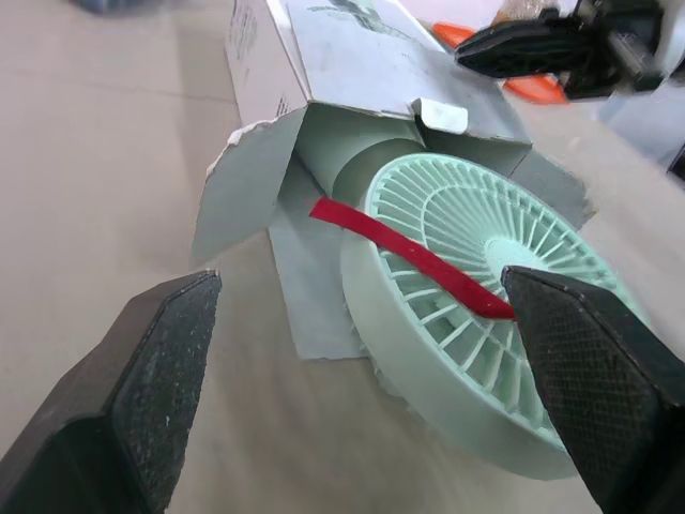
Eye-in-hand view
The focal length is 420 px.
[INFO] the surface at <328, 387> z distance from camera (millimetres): 207
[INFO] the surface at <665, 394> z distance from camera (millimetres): 56
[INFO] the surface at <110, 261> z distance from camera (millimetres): 207
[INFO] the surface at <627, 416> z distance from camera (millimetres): 61
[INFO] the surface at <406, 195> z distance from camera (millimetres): 181
